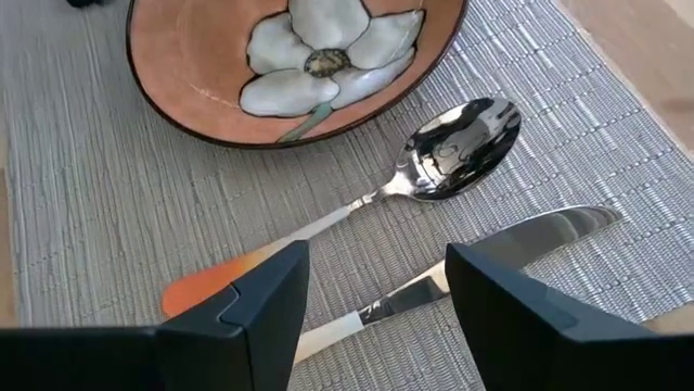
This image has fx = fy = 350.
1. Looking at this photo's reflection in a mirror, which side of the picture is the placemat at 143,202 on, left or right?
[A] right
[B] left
[A] right
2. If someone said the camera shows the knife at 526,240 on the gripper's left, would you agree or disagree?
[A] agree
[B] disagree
[B] disagree
